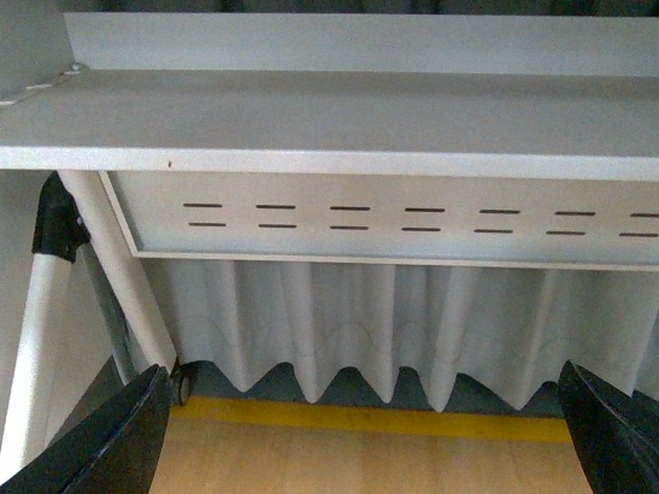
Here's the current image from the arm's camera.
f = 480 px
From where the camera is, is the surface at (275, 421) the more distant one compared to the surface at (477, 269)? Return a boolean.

true

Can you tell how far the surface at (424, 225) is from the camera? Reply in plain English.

Roughly 592 mm.

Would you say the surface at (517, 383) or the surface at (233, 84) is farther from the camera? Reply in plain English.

I think the surface at (517, 383).

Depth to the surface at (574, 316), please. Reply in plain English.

About 726 mm from the camera.

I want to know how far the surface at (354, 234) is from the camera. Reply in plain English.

Estimated at 604 mm.

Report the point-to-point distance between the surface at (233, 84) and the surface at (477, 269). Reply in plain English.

Estimated: 385 mm.

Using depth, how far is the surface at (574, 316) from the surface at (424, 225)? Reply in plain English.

313 mm

